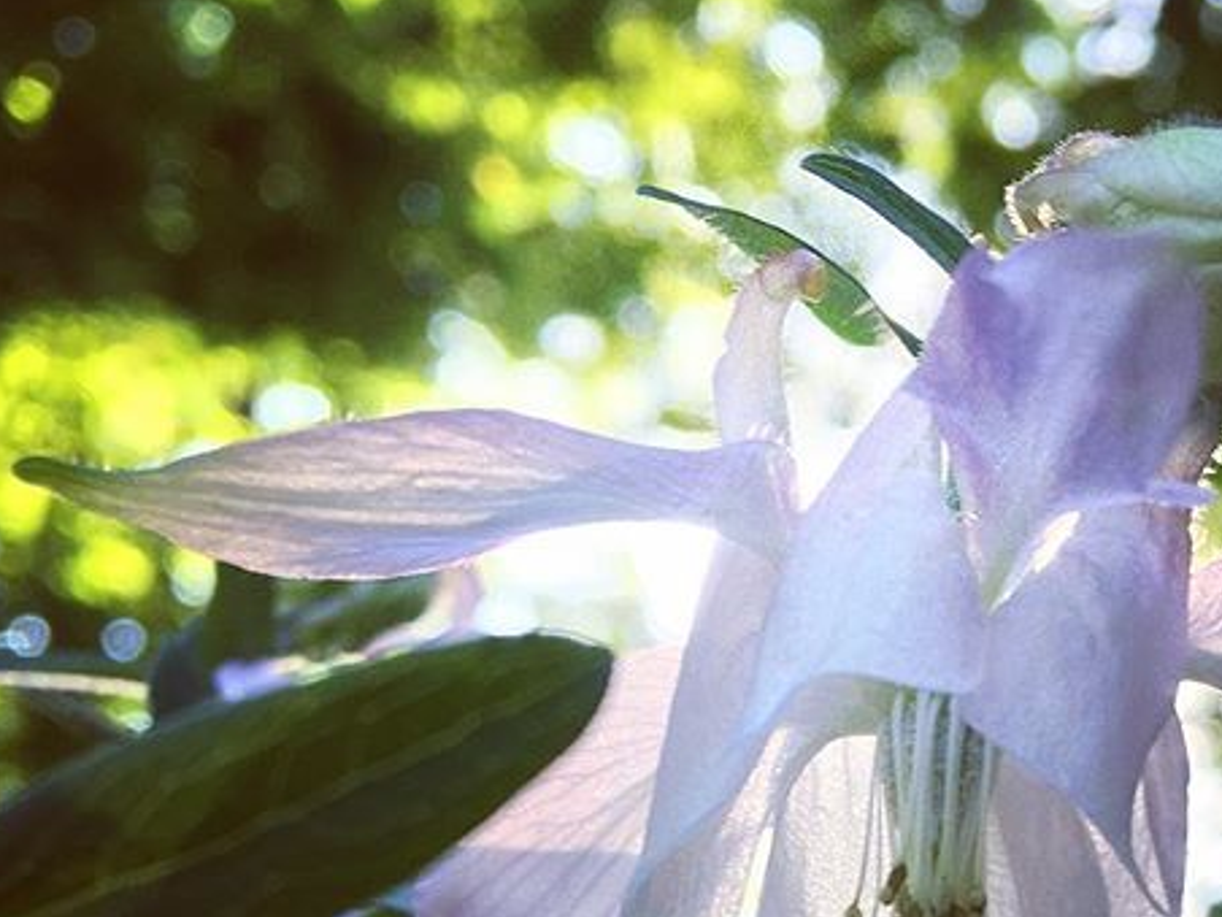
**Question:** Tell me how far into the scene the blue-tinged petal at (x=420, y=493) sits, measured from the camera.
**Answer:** Approx. 11.9 centimetres.

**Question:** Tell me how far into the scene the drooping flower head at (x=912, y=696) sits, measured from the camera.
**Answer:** Approx. 12.9 centimetres.

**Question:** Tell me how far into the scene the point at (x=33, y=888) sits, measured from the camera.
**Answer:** Approx. 10.7 centimetres.

